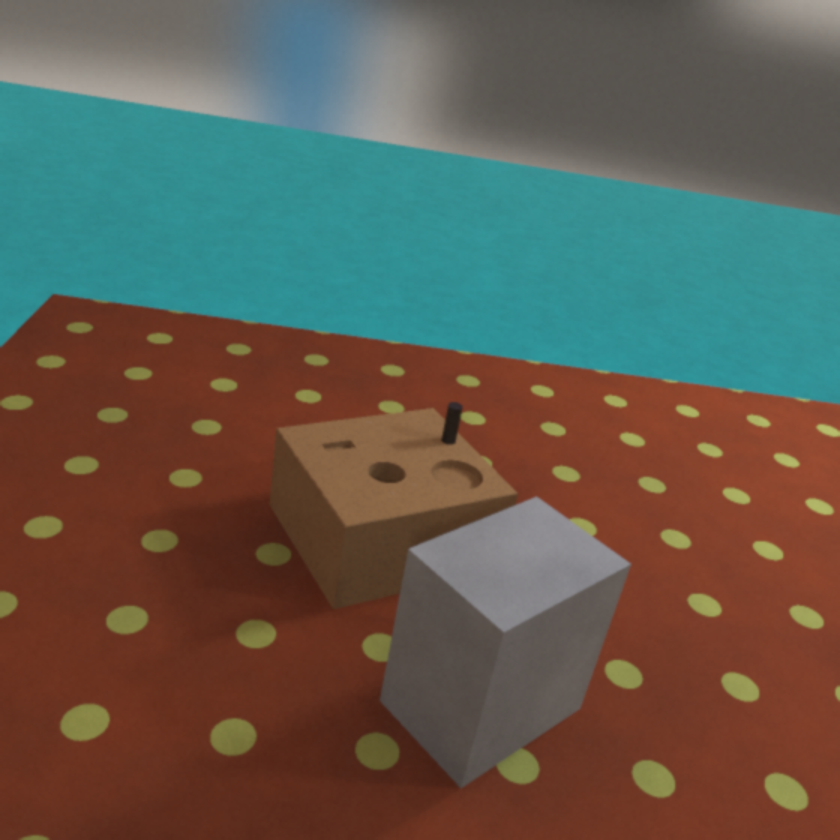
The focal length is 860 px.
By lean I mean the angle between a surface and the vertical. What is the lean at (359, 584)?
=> 0 deg
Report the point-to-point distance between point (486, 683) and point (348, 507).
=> 108 mm
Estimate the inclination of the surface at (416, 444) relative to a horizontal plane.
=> 0 deg
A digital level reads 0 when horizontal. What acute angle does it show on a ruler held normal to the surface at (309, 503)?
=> 0 deg
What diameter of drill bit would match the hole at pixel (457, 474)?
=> 24 mm
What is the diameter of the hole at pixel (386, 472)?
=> 17 mm
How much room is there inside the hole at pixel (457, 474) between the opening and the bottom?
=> 4 mm
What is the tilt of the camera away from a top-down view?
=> 61 deg
